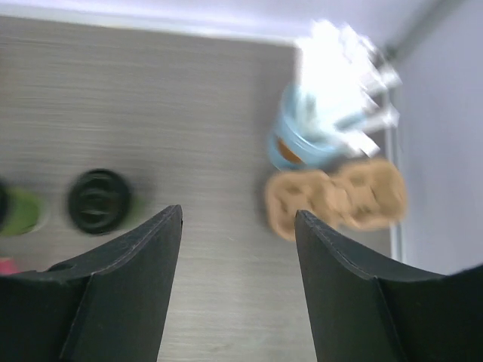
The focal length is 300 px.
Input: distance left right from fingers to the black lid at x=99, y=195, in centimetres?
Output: Left by 18.0 cm
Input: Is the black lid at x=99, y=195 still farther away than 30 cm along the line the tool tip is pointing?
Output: No
